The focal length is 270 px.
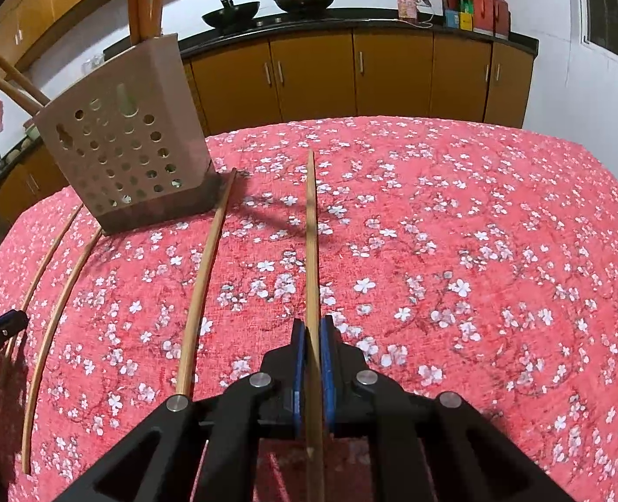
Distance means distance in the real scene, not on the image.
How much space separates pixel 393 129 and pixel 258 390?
29.6 cm

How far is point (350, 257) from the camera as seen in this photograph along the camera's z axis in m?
0.159

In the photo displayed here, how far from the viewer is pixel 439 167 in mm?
220

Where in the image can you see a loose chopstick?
(204,282)

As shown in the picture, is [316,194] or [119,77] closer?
[119,77]

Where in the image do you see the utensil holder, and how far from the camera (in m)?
(126, 150), 0.157 m

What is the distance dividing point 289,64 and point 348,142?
1078 millimetres

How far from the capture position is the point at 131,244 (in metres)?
0.195

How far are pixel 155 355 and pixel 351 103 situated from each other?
137.0cm

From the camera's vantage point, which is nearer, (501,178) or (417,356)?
(417,356)

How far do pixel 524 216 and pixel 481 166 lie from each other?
7.5cm

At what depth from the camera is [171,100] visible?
0.145 metres

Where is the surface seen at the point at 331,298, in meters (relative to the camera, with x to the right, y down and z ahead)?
(0.012, 0.025, 0.141)

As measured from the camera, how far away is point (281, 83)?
1.095 meters

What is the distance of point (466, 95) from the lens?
112.8cm

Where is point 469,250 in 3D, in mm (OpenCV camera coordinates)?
(103, -1, 152)

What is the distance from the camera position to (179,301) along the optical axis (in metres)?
0.150

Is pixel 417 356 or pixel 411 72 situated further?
pixel 411 72

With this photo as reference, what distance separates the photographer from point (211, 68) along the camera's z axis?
98.8 cm
